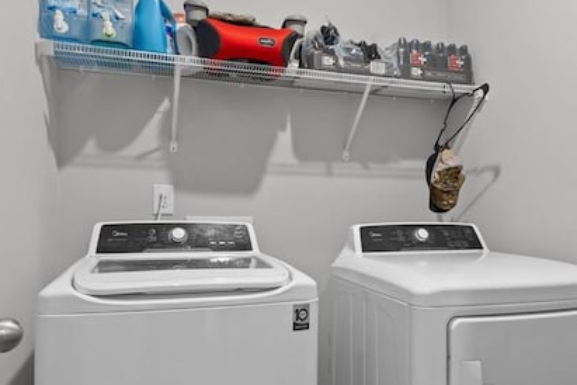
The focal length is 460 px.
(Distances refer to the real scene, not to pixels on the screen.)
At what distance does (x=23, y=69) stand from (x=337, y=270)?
120cm

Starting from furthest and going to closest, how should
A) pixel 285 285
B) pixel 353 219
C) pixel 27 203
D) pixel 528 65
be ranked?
pixel 353 219 → pixel 528 65 → pixel 27 203 → pixel 285 285

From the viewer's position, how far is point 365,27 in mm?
2268

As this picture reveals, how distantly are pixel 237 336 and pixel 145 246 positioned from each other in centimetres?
65

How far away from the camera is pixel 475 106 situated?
212 cm

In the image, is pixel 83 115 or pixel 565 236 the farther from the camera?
pixel 83 115

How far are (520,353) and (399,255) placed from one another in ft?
1.96

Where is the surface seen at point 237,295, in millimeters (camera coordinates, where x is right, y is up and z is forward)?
(-130, -270, 1172)

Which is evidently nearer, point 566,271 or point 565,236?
point 566,271

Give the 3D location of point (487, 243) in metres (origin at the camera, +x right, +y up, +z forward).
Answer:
(0.91, -0.24, 2.02)

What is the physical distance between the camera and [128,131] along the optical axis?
1.95 metres

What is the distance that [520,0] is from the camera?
6.24ft

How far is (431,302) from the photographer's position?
1.14m

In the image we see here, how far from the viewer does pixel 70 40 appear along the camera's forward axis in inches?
63.9

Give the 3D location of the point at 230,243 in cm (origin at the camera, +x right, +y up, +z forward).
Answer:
(-22, -20, 173)

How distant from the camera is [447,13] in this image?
2401mm

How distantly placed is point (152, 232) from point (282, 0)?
1230 millimetres

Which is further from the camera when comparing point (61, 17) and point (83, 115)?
point (83, 115)

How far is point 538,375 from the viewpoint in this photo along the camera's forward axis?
1162mm

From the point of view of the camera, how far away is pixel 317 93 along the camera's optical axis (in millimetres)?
2169

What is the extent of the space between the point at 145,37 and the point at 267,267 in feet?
3.20

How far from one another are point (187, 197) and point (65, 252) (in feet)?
1.75

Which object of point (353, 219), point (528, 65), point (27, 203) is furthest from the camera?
point (353, 219)
